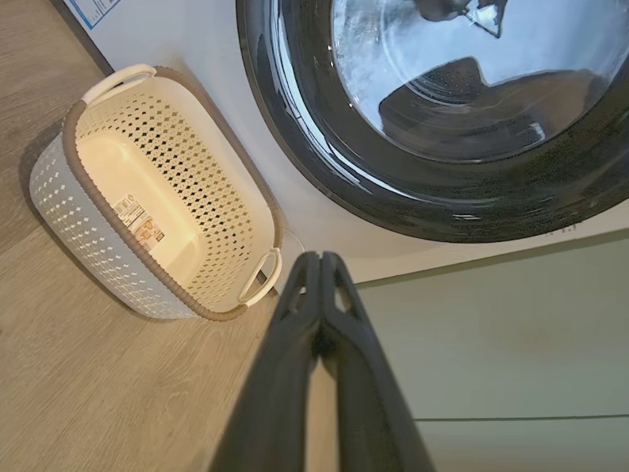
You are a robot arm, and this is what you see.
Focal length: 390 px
Q1. the depth at pixel (552, 431)? (Unit: meters) Round it. Just the number.
A1. 0.76

Q2. Guess how far pixel (439, 357) is from the lens. (Unit: meters) Round it. Just the number.
A2. 0.72

Q3. Pixel (473, 438) — depth? (Unit: meters) Round it. Just the number.
A3. 0.87

